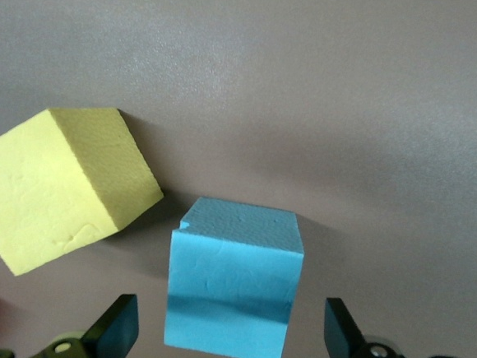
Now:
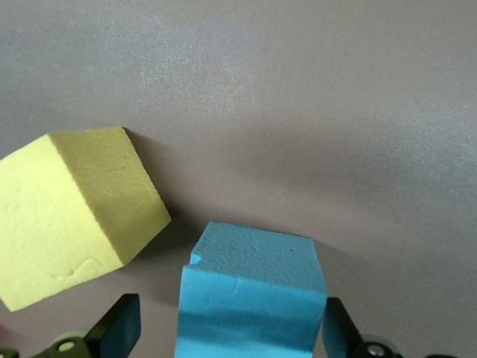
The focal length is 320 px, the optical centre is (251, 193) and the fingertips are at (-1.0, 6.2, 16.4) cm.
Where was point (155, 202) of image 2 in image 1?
[148, 179]
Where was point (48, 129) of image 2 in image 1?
[47, 107]
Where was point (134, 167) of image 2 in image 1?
[128, 146]
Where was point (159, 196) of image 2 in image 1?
[151, 173]
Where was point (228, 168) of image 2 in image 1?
[217, 148]
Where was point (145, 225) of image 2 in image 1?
[138, 198]
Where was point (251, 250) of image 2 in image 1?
[236, 220]
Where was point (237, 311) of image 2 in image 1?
[222, 271]
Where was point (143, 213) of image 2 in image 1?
[137, 187]
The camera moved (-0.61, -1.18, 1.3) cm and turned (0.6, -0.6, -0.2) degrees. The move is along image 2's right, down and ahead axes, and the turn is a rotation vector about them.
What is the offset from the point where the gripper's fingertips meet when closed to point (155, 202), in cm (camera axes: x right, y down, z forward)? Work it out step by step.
In image 1: (148, 179)
Lens distortion: small
Without the rotation = (148, 179) rotated by (-0.6, 0.6, 0.2) degrees = (152, 182)
Disparity in y = 182 - 202 = -20 px
Pixels from centre = 182 - 193 = -11 px
Depth = (focal length * move down - pixels from centre * move ahead) / disparity = (320 * (-1.18) - (-11) * 1.3) / (-20) = (-377.6 - (-14.3)) / (-20) = -363.3 / (-20) = 18.2 cm
Right of the camera = (x - centre x) * depth / focal length = (155 - 251) * 18.2 / 320 = -5.5 cm
Down from the camera = (y - centre y) * depth / focal length = (202 - 193) * 18.2 / 320 = 0.5 cm
Offset = (right, down, depth) - fingertips = (-5.5, 0.5, 18.2) - (-1.0, 6.2, 16.4) = (-4.5, -5.7, 1.8) cm
Would closing now pinch that exact spot? no
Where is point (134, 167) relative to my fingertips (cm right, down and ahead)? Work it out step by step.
In image 1: (128, 146)
Lens distortion: small
Without the rotation = (128, 146) rotated by (-0.6, 0.6, 0.2) degrees = (132, 149)
Disparity in y = 149 - 167 = -18 px
Pixels from centre = 149 - 193 = -44 px
Depth = (focal length * move down - pixels from centre * move ahead) / disparity = (320 * (-1.18) - (-44) * 1.3) / (-18) = (-377.6 - (-57.2)) / (-18) = -320.4 / (-18) = 17.8 cm
Right of the camera = (x - centre x) * depth / focal length = (134 - 251) * 17.8 / 320 = -6.5 cm
Down from the camera = (y - centre y) * depth / focal length = (167 - 193) * 17.8 / 320 = -1.4 cm
Offset = (right, down, depth) - fingertips = (-6.5, -1.4, 17.8) - (-1.0, 6.2, 16.4) = (-5.5, -7.6, 1.4) cm
Would closing now pinch that exact spot? no
